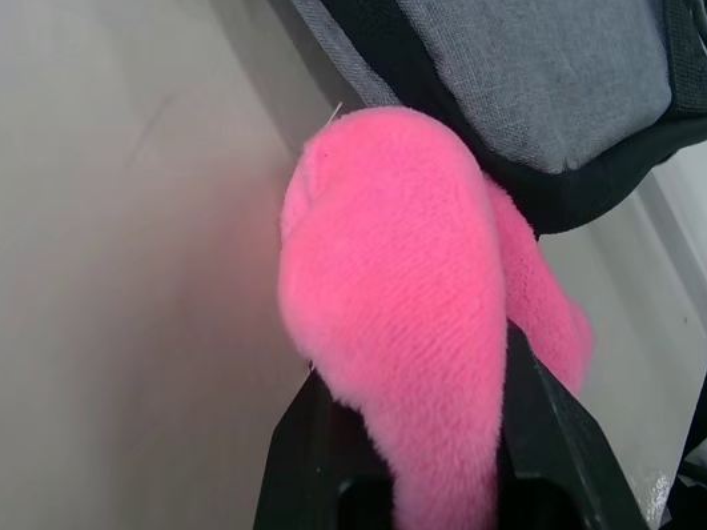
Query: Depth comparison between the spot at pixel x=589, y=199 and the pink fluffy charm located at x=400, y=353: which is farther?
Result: The spot at pixel x=589, y=199
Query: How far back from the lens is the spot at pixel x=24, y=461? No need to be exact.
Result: Approximately 8 centimeters
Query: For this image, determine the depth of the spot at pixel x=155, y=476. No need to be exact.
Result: Approximately 9 centimeters
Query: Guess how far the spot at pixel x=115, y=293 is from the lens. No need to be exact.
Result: Approximately 9 centimeters
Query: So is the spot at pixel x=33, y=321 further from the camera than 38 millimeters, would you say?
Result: Yes
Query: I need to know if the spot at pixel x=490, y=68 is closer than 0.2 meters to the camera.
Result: Yes
